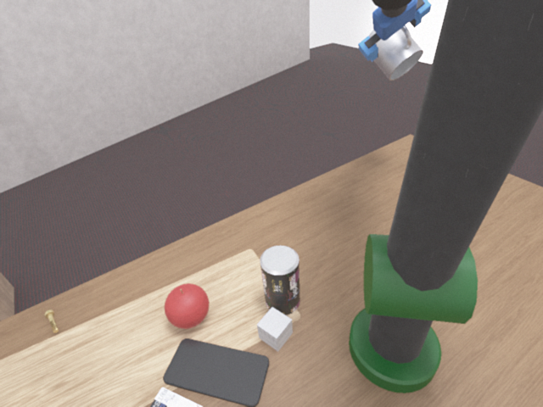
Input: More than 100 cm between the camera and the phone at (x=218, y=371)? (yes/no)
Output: no
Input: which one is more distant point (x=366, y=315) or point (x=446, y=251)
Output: point (x=366, y=315)
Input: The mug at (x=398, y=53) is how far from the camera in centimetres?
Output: ~67 cm
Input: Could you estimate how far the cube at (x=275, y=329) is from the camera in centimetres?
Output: ~54 cm
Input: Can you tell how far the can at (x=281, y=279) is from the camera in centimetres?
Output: ~54 cm
